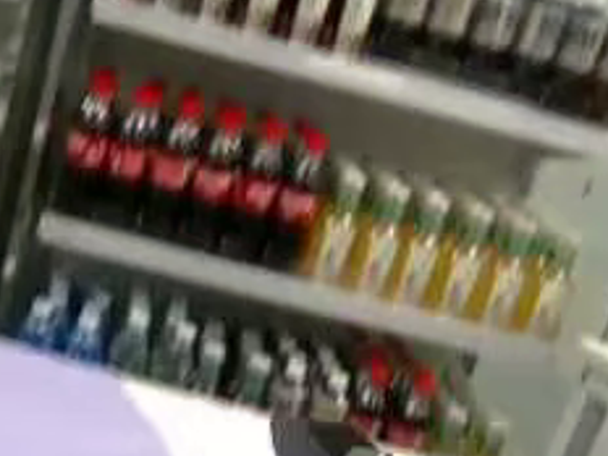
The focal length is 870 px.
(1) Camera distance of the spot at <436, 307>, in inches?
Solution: Approximately 43.5 inches.
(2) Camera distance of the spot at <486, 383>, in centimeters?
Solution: Approximately 155.5 centimeters.
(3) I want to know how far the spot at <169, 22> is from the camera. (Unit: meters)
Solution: Approximately 0.972 meters.
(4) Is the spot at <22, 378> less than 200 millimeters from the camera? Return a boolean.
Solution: False
